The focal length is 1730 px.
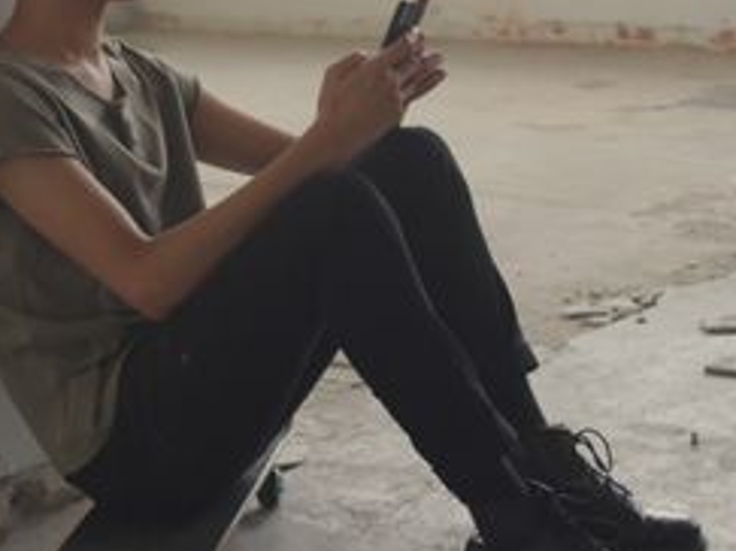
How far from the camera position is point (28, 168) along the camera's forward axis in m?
1.94

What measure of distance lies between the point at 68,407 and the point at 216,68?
20.8ft

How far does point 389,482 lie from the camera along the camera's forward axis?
255cm

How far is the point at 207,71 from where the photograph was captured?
321 inches

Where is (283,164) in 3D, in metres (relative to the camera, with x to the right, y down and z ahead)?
(-0.09, -0.12, 1.93)

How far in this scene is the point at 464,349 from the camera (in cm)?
211

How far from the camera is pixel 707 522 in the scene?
2375 millimetres

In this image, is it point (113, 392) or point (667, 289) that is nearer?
point (113, 392)

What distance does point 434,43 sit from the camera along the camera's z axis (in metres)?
8.80

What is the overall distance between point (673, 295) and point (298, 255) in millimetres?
1890

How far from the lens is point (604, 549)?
2.02 metres

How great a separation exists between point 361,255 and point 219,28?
8424mm

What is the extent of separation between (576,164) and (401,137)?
317 cm

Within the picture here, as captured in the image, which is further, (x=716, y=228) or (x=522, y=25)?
(x=522, y=25)

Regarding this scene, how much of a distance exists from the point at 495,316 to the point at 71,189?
1.77ft

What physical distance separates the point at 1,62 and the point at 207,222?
343 mm

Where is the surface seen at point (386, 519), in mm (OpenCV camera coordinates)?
(24, 336, 2408)

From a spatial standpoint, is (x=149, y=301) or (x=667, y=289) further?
(x=667, y=289)

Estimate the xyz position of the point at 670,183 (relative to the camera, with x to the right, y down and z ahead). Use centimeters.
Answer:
(83, -26, 486)

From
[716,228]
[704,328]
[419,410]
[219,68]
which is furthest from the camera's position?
[219,68]

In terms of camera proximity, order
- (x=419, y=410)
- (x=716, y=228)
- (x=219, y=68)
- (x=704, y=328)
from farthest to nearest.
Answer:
1. (x=219, y=68)
2. (x=716, y=228)
3. (x=704, y=328)
4. (x=419, y=410)

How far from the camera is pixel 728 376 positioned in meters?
3.04

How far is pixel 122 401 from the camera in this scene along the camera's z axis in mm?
1994
